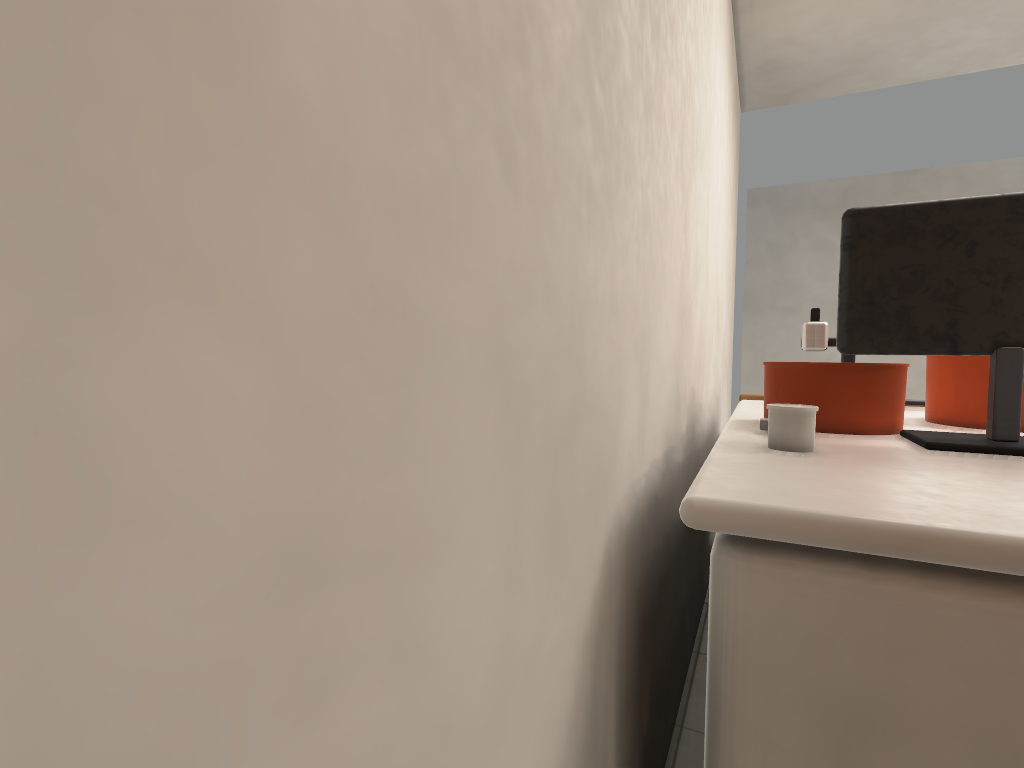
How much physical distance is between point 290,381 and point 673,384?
1.225 meters

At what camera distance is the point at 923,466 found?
3.336 feet

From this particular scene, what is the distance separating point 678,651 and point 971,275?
4.211 ft

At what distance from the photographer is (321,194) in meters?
0.267

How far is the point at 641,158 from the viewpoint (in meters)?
0.935

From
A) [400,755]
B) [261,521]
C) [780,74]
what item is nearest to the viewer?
[261,521]

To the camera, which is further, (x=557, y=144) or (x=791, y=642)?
(x=791, y=642)

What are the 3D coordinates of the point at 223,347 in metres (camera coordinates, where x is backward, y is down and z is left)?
(-0.221, -0.015, 0.121)

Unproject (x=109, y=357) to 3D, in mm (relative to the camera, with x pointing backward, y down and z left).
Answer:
(-183, -9, 140)

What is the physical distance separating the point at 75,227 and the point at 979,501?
103.2 centimetres

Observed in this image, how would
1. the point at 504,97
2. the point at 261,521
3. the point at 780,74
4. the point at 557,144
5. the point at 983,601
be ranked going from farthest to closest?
the point at 780,74
the point at 983,601
the point at 557,144
the point at 504,97
the point at 261,521

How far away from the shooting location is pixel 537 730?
56.4 centimetres

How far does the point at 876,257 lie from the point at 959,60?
3.184 m

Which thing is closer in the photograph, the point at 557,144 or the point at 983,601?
the point at 557,144

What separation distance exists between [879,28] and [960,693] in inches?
143.83

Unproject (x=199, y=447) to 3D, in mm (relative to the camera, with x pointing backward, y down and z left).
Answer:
(-213, 26, 127)

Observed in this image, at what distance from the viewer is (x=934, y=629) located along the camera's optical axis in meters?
0.669

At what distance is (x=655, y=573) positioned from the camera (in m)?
1.204

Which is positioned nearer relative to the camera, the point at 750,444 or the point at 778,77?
the point at 750,444

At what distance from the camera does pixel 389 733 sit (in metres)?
0.332

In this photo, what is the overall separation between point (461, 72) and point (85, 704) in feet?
1.342

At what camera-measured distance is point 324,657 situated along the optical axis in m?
0.279

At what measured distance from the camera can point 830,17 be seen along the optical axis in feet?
9.447
